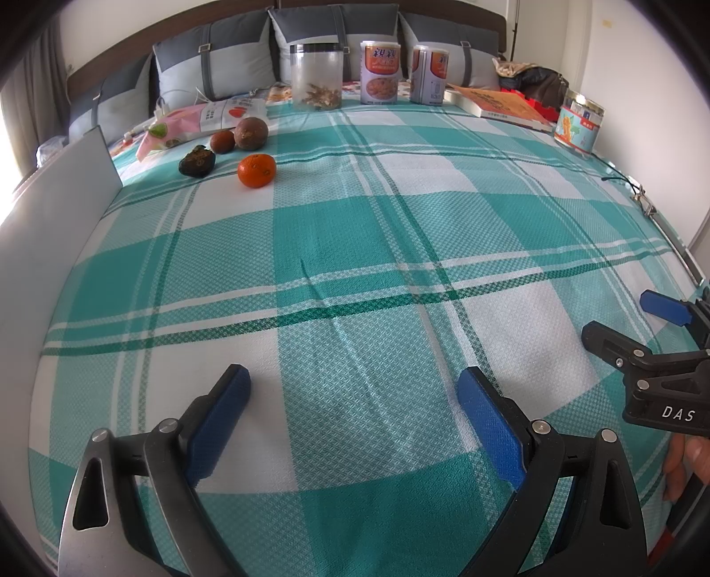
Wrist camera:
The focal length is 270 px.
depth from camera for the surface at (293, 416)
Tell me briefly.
Looks like 10.3 cm.
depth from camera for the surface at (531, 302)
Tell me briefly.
Looks like 13.7 cm.
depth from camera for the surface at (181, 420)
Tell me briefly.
Looks like 6.8 cm.
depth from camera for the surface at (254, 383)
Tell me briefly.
Looks like 11.1 cm.
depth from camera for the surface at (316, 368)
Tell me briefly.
Looks like 11.6 cm.
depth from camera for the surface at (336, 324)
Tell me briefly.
Looks like 12.9 cm.
